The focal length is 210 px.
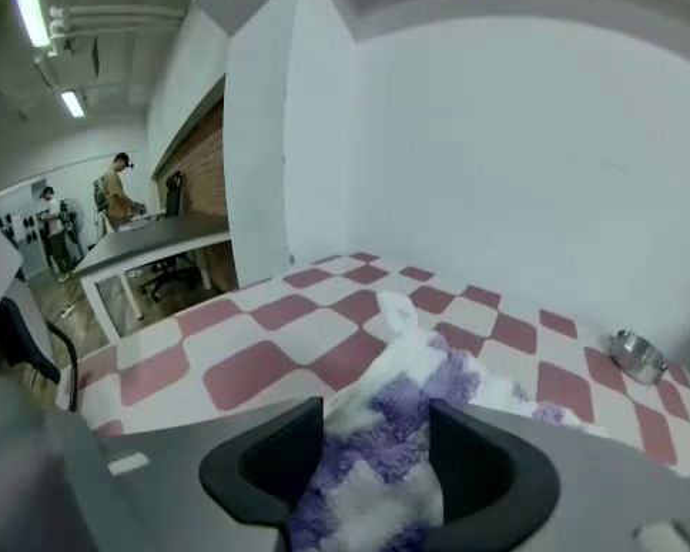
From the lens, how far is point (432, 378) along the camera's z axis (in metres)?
0.09

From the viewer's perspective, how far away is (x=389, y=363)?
9.9cm

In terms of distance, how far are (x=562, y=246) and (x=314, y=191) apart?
53.1 cm

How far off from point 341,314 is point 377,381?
191 mm

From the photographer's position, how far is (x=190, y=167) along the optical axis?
5.767 feet

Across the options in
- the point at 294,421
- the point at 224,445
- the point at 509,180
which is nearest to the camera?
the point at 224,445

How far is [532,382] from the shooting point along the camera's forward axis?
156mm

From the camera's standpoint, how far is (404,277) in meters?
0.40

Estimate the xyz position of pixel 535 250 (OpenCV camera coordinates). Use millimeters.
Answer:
(344, -55, 304)

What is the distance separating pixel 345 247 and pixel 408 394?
559mm

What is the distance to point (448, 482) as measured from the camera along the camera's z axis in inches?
2.16

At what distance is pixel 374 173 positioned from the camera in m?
0.50

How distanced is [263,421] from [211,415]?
0.440ft

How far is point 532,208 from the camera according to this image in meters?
0.29

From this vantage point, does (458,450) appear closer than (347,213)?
Yes

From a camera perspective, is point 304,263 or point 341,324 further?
point 304,263

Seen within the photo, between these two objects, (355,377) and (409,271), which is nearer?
(355,377)

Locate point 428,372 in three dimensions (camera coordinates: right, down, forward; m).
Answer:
(0.039, 0.047, 0.091)

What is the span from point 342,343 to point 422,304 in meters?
0.14

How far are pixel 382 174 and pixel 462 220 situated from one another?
0.714ft

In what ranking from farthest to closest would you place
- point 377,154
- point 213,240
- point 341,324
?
point 213,240, point 377,154, point 341,324

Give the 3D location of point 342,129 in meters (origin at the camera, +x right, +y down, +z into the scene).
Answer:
(-0.014, -0.371, 0.496)

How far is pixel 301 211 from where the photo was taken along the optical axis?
0.50 meters
